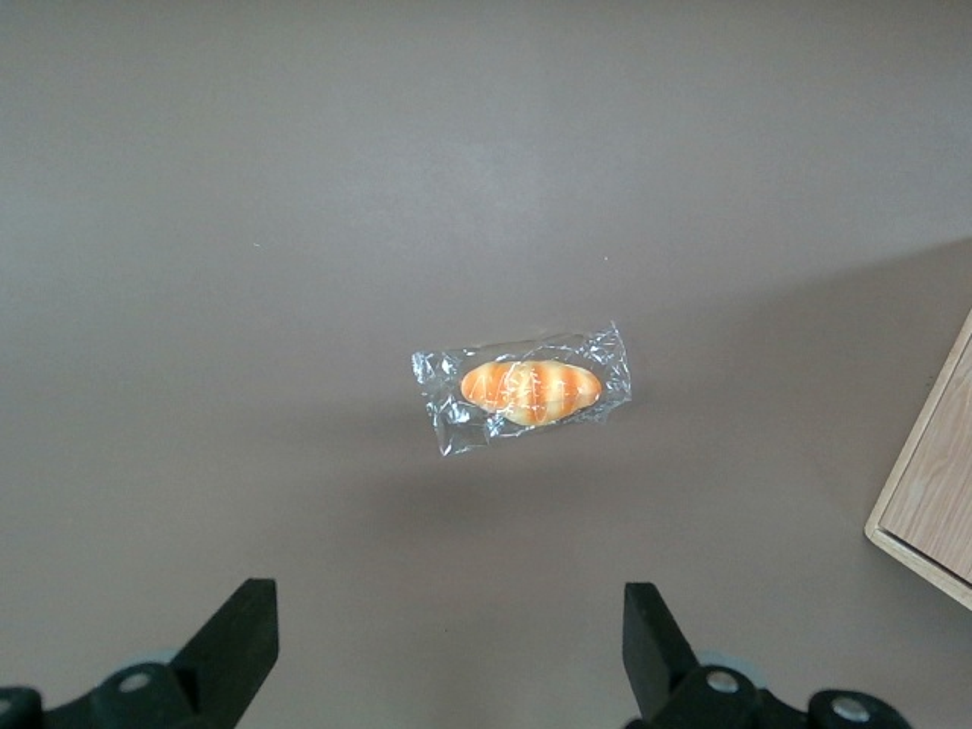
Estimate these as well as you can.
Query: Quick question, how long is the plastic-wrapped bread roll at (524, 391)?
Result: Measured along its longest side, the plastic-wrapped bread roll at (524, 391) is about 13.1 centimetres.
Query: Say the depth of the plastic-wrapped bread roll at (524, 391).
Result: The estimated depth of the plastic-wrapped bread roll at (524, 391) from the camera is 54.4 centimetres.
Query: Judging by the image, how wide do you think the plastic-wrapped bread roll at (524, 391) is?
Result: Edge to edge, the plastic-wrapped bread roll at (524, 391) spans 6.5 centimetres.
